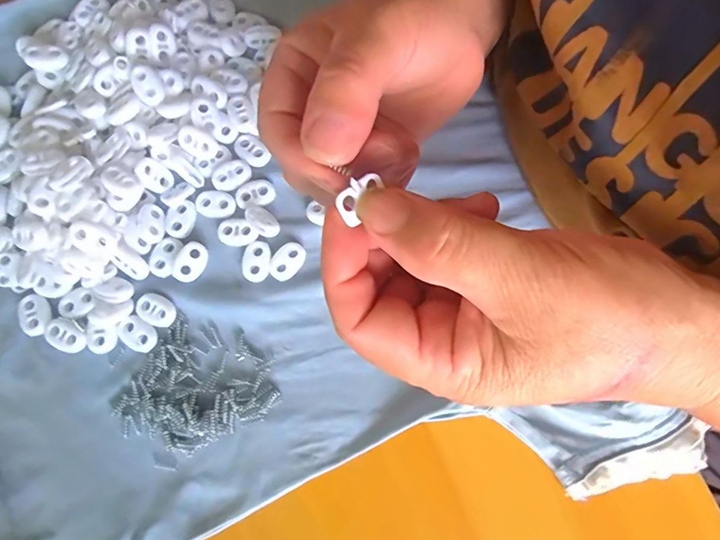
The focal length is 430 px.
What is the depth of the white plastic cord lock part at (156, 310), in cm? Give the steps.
Edges: (135, 310), (176, 310)
Physical size ≈ 2.2 cm
Apparent size = 176 − 135 = 41 px
Depth = focal length × physical size / apparent size = 430 × 2.2 / 41 = 23.1 cm
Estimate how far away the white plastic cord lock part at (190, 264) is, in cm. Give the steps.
Edges: (200, 243), (181, 281)
Physical size ≈ 2.3 cm
Apparent size = √((200 − 181)² + (281 − 243)²) = 42 px
Depth = focal length × physical size / apparent size = 430 × 2.3 / 42 = 23.5 cm
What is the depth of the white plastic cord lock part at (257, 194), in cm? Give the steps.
Edges: (235, 194), (275, 194)
Physical size ≈ 2.3 cm
Apparent size = 275 − 235 = 40 px
Depth = focal length × physical size / apparent size = 430 × 2.3 / 40 = 24.7 cm
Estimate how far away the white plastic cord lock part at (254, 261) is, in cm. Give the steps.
Edges: (256, 240), (256, 282)
Physical size ≈ 2.3 cm
Apparent size = 282 − 240 = 42 px
Depth = focal length × physical size / apparent size = 430 × 2.3 / 42 = 23.5 cm
